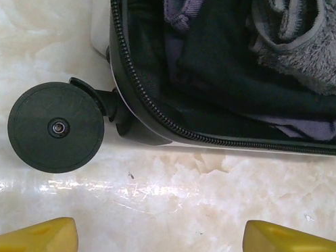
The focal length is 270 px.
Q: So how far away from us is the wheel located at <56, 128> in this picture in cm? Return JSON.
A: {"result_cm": 16.4}
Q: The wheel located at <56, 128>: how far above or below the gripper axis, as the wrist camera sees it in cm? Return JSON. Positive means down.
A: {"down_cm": -0.4}
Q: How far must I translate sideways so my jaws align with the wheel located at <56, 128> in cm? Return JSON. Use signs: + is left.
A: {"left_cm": 6.5}
